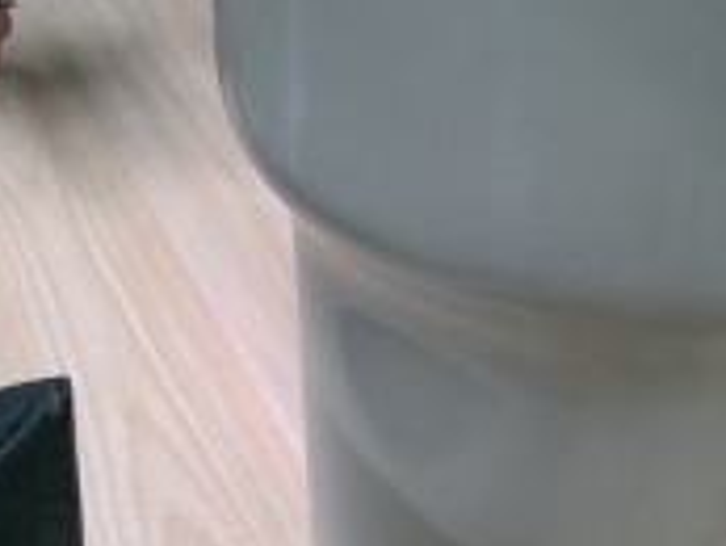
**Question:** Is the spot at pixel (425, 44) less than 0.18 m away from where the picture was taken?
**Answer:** yep

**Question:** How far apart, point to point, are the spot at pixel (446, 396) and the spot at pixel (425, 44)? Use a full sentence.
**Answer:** The direct distance between the spot at pixel (446, 396) and the spot at pixel (425, 44) works out to 46 mm.

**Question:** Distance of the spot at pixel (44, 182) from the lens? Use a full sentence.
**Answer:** From where the picture was taken, the spot at pixel (44, 182) is about 367 mm away.

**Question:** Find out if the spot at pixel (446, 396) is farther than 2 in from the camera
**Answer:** yep

